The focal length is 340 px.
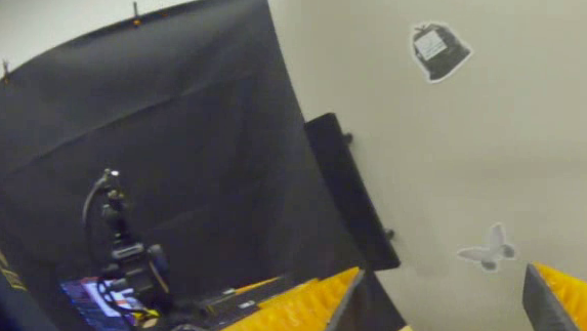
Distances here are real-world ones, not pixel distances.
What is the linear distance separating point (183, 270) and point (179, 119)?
49.4cm

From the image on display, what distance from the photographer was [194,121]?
3.266 feet

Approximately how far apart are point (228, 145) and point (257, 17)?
0.486 metres

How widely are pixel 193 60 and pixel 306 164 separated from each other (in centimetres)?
53.4

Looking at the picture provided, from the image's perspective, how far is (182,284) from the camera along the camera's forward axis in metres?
0.895

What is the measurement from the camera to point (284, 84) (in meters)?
0.981

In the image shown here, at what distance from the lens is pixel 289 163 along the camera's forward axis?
0.953 metres

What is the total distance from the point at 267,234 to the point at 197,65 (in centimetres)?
62.3

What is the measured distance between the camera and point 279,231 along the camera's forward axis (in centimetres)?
96.0

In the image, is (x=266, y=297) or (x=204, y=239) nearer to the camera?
(x=266, y=297)

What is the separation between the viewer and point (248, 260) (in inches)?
38.22

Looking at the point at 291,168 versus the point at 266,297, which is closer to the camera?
the point at 266,297

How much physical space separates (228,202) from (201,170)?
0.135 meters

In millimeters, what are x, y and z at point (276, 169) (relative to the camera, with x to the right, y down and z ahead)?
(-52, 14, 968)

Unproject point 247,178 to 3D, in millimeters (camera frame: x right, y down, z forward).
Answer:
(-141, 45, 984)

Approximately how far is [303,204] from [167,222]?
0.429 meters

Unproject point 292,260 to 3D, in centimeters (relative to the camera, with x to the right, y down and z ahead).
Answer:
(-2.1, 31.2, 94.7)

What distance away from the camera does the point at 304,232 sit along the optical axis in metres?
0.922

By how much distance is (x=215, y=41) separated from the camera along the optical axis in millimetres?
1017

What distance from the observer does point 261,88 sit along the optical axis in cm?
100.2
